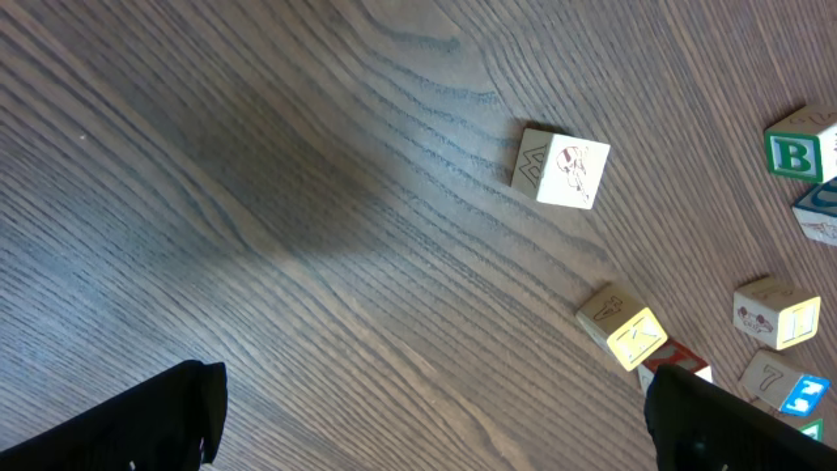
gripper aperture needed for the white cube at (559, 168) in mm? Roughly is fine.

38 mm

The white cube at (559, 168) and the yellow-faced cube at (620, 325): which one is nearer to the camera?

the white cube

